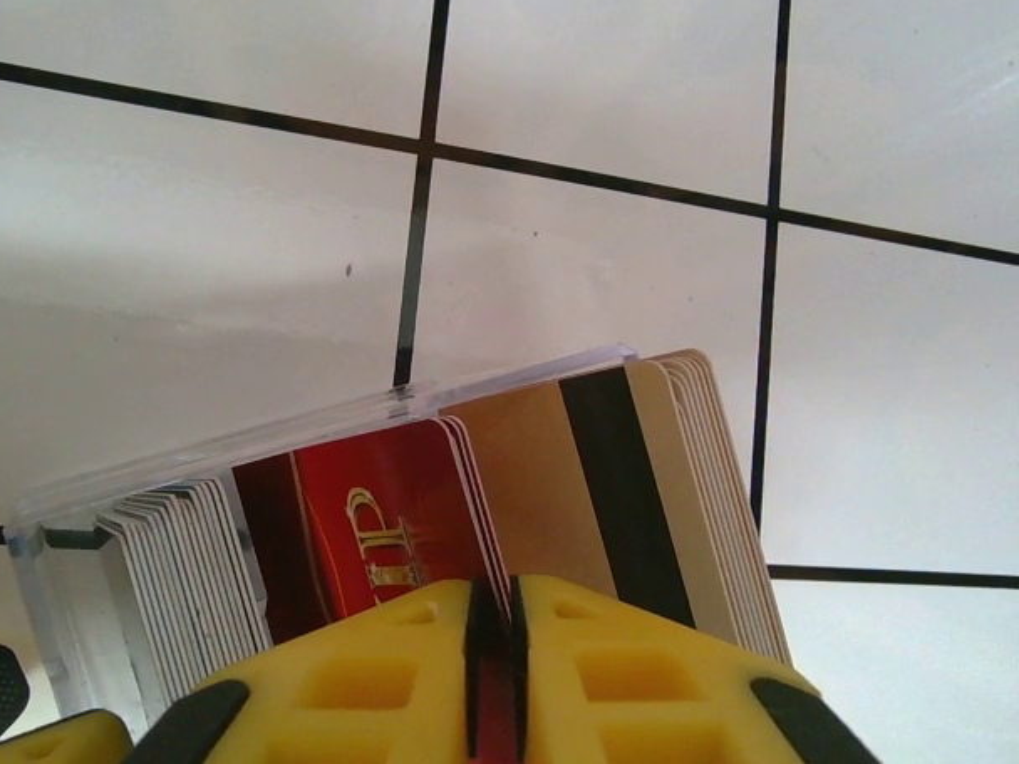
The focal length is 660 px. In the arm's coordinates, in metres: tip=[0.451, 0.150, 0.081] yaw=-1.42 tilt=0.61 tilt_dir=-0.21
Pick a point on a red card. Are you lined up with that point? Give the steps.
Red card: at (384, 491)
Spot straight below the gripper: (492, 609)
Error right in the image: about -0.015 m
Error up in the image: about 0.016 m
Image right, in the arm's axes = (cos(yaw), sin(yaw)) = (cos(-1.42), sin(-1.42)) = (0.150, -0.989)
Image up, in the arm's axes = (-sin(yaw), cos(yaw)) = (0.989, 0.150)
Move = error right * image right + error up * image up = -0.015 * (0.150, -0.989) + 0.016 * (0.989, 0.150) = (0.014, 0.017) m
Goal = tip + move = (0.451, 0.150) + (0.014, 0.017) = (0.465, 0.167) m
Distance to move = sqrt(0.014^2 + 0.017^2) = 0.022 m
Lined up (within 0.02 m)? 0.022 >= 0.02, so no
